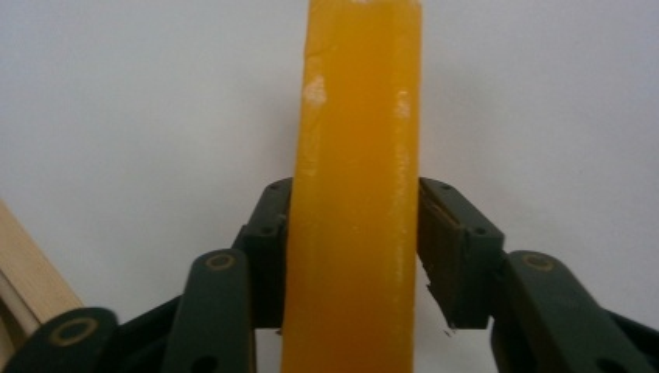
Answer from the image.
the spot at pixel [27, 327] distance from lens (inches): 5.6
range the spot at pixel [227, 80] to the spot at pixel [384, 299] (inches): 4.8
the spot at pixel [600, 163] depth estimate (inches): 5.4
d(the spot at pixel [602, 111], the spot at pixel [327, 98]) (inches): 5.3
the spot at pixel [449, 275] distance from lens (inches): 3.0
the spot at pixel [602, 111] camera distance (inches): 5.6
